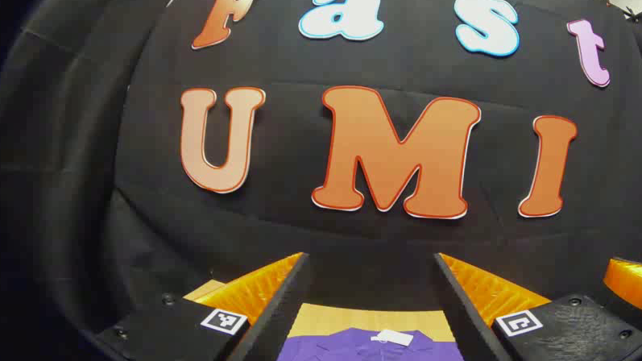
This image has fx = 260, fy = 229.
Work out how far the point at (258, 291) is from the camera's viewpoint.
11.5 centimeters

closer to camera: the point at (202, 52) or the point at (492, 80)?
The point at (492, 80)

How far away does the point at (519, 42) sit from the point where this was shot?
46.4 centimeters

